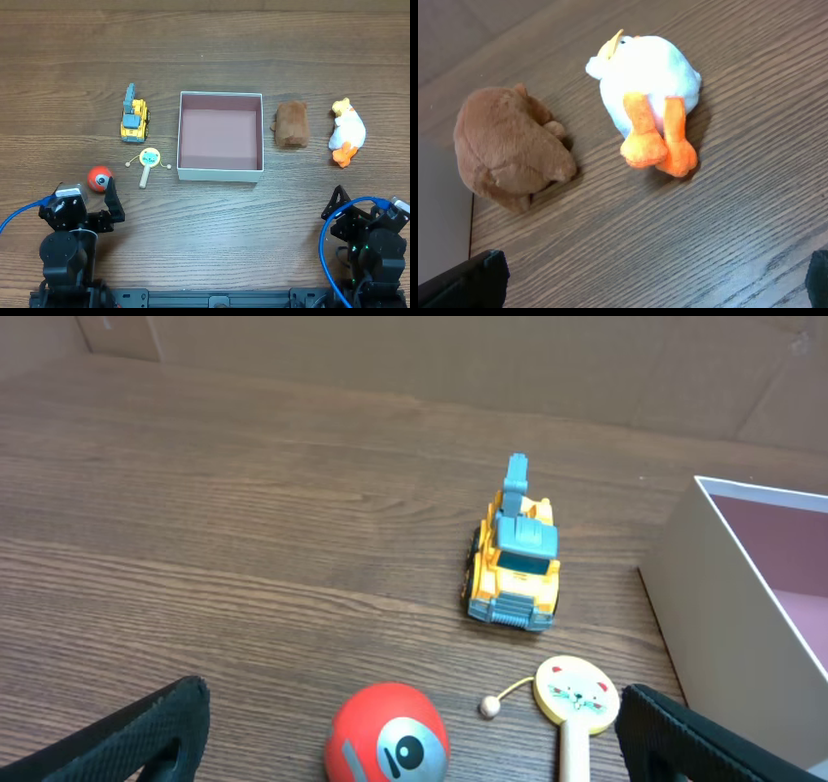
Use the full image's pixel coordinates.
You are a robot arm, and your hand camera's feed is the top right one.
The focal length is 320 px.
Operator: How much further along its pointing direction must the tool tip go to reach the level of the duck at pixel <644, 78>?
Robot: 15.7 centimetres
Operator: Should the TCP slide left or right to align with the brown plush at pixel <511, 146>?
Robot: Left
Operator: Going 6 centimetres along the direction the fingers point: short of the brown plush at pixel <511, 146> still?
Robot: Yes
